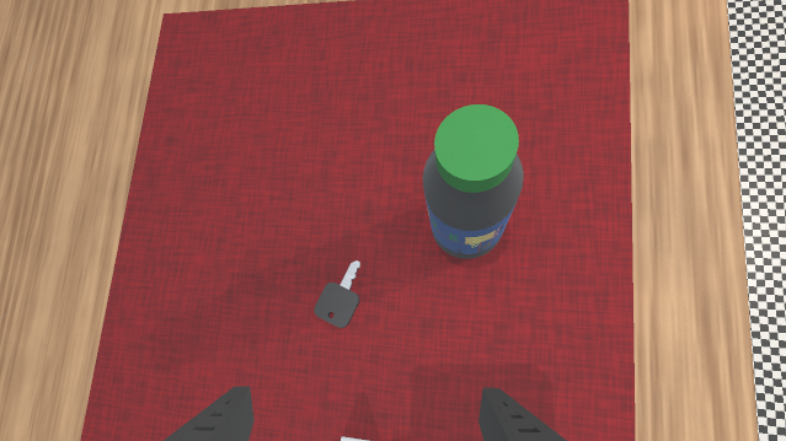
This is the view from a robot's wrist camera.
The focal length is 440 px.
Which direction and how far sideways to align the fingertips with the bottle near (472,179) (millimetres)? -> right 38
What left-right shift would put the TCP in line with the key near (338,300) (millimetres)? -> left 17
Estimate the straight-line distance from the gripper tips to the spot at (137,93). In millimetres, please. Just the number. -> 331
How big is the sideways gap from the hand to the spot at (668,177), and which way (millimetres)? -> right 175
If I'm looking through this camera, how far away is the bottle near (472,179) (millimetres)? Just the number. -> 158
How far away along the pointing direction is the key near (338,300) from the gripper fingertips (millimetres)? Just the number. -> 149
